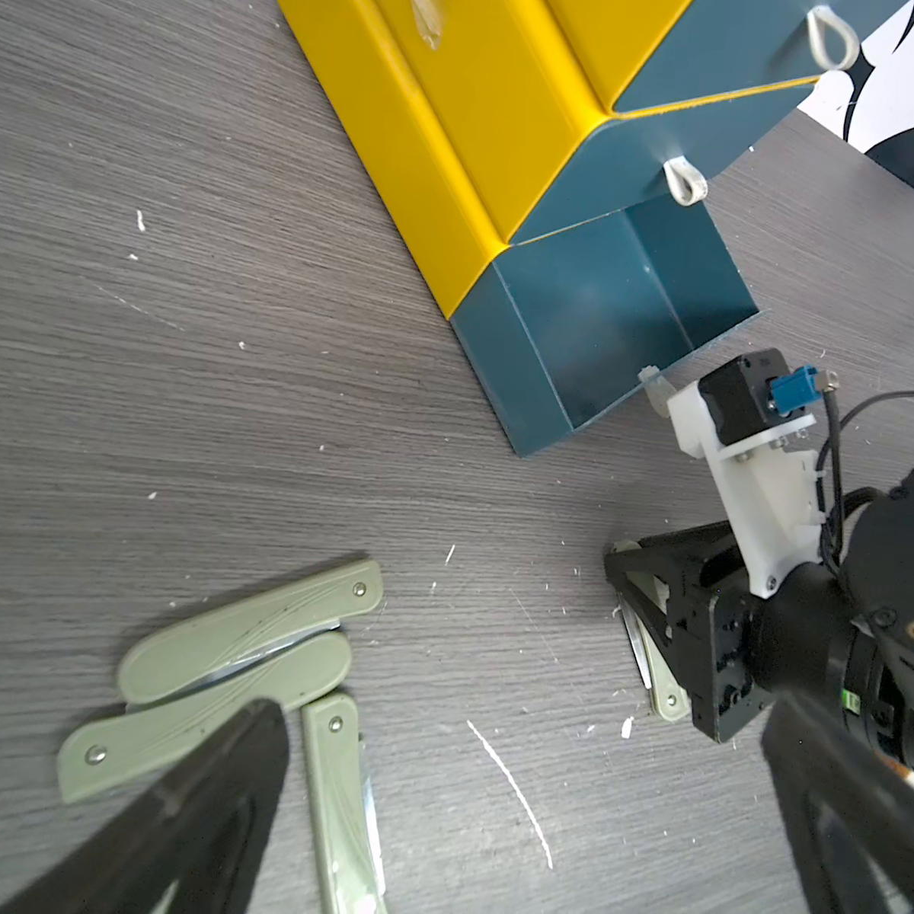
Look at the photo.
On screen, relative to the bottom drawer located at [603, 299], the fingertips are lower.
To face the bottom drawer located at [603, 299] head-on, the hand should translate 0.061 m right and 0.008 m up.
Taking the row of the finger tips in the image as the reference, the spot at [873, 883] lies below it.
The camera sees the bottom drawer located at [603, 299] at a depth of 0.360 m.
